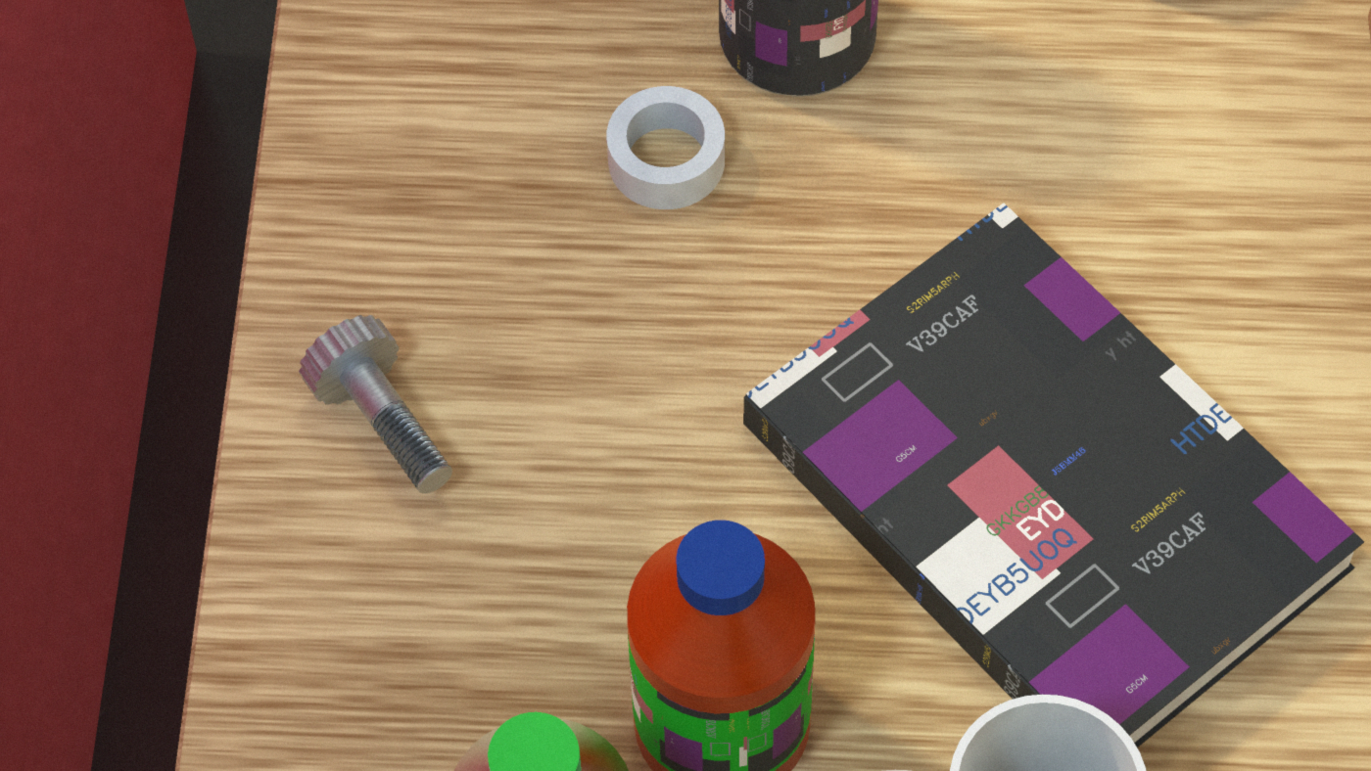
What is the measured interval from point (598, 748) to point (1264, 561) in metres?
0.282

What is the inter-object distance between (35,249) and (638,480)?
59.2 centimetres

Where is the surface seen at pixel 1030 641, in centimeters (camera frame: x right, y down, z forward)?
(12.8, 9.5, 121.9)

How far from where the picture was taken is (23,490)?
5.737ft

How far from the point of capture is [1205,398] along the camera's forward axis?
4.163 feet

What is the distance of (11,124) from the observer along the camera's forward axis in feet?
5.564

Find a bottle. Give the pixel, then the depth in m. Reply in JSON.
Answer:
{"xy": [721, 653], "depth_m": 1.125}

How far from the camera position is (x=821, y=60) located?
1.344 meters

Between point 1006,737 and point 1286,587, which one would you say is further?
point 1286,587

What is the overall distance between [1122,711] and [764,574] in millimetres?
167

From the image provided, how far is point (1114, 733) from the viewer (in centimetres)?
111.9

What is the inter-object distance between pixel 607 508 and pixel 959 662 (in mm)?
149

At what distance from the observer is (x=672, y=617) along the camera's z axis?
1.128m

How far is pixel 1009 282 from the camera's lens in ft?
4.253

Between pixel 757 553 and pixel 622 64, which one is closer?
pixel 757 553

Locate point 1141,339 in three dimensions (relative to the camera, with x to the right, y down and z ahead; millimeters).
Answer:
(178, -18, 1283)

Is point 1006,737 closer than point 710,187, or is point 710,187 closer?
point 1006,737

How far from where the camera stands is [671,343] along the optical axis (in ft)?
4.301
